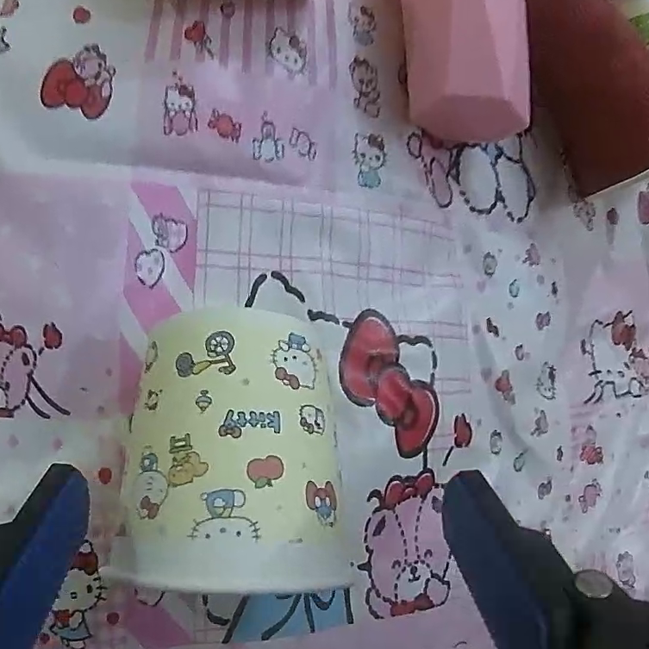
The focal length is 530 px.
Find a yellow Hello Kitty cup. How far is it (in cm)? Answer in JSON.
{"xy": [234, 502], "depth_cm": 11.5}
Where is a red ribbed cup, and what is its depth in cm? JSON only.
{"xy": [616, 109], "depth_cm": 19.9}
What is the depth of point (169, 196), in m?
0.184
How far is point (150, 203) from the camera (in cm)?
18.1
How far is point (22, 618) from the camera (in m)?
0.075
